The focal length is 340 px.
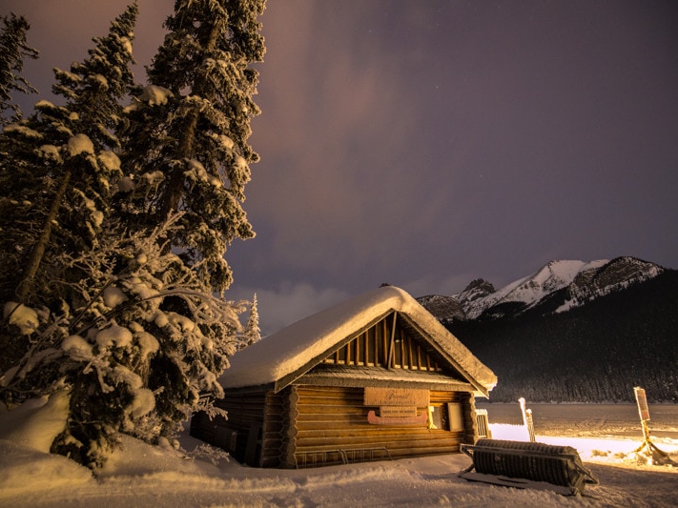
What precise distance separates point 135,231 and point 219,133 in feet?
13.1

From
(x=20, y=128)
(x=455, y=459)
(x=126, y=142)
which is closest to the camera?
(x=20, y=128)

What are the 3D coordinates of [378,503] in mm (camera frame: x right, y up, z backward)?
(668, -4291, -5844)

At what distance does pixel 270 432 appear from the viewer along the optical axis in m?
9.97

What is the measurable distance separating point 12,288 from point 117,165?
3826mm

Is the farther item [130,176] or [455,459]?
[455,459]

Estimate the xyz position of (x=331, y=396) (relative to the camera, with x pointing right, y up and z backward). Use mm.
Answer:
(-261, -4745, -11331)

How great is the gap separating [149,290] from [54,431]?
2.42 m

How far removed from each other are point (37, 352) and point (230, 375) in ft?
26.2

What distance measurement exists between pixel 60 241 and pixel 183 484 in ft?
22.9

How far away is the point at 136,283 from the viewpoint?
5.51m

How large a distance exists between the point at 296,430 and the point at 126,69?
12.0 m

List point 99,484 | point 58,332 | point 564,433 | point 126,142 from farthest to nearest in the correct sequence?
point 564,433 > point 126,142 > point 58,332 > point 99,484

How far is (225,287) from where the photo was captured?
31.0ft

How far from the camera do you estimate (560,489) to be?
24.5ft

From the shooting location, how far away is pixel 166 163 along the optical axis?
919 cm

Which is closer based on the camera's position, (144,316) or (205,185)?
(144,316)

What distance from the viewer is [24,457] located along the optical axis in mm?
4395

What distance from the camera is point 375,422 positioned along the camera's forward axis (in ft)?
38.9

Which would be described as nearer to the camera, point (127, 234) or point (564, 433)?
point (127, 234)

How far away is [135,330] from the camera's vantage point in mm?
5833

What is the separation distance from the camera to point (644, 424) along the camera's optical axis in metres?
15.0

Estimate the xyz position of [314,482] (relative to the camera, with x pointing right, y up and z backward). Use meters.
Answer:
(-0.53, -4.85, -7.19)
